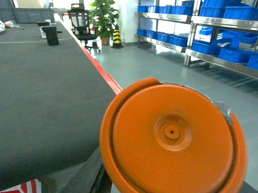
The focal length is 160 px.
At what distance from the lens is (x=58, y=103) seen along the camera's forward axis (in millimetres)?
543

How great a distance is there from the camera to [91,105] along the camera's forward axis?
53.6 cm

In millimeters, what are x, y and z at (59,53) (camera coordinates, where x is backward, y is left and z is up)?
(-1076, 485, 316)

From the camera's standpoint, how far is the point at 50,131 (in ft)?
1.391

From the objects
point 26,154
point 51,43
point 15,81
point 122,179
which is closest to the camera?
point 122,179

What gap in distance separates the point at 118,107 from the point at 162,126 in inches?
0.81

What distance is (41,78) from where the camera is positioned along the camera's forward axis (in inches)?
28.29

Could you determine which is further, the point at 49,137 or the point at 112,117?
the point at 49,137

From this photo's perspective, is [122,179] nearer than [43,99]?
Yes

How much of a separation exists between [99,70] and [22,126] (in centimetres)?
45.5

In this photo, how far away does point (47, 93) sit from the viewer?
59.8cm

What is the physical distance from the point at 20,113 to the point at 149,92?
0.543m

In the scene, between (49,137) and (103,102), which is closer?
(49,137)

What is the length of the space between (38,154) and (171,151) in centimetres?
39.6

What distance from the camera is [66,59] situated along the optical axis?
96.7 centimetres

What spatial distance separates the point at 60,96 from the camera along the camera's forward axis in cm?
58.2

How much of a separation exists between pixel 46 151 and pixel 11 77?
1.744ft

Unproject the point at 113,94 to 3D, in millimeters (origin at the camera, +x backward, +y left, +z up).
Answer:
(-597, 66, 21)

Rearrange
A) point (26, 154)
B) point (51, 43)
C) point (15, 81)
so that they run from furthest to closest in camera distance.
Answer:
point (51, 43) > point (15, 81) > point (26, 154)

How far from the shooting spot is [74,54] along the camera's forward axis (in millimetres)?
1052

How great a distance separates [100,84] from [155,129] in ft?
2.037

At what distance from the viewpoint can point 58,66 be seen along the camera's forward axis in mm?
855

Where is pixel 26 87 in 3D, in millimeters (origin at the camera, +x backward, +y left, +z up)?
(-642, 419, 53)
